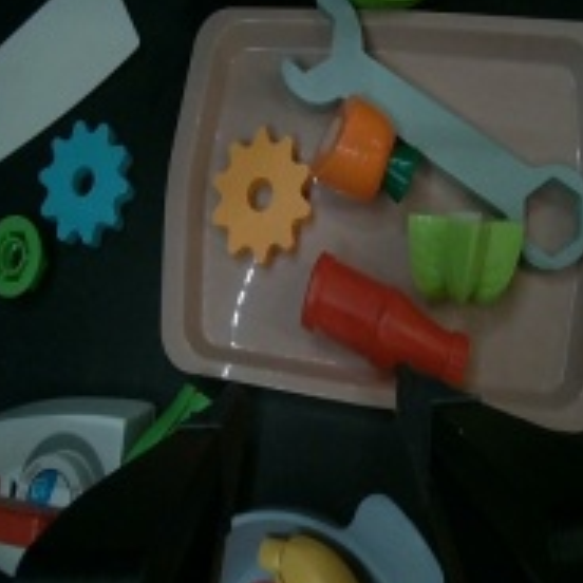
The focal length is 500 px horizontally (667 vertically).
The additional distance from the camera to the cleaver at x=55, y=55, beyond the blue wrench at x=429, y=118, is 64 millimetres.
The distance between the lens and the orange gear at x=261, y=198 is 272 millimetres.
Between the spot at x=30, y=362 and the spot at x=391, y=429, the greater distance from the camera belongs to the spot at x=30, y=362.
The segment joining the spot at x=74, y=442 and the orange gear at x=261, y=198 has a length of 131 millimetres.
